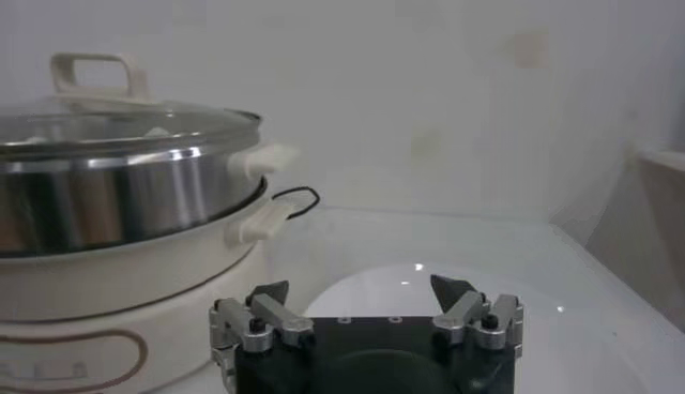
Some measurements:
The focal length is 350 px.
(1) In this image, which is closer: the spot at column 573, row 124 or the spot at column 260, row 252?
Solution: the spot at column 260, row 252
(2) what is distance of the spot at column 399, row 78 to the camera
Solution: 25.1 in
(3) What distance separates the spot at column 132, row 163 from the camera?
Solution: 9.4 in
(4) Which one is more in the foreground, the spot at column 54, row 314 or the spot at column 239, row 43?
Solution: the spot at column 54, row 314
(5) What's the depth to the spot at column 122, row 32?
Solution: 26.1 in
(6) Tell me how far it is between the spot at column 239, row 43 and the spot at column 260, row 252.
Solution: 17.2 in
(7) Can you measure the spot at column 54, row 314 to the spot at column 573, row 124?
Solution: 30.4 in
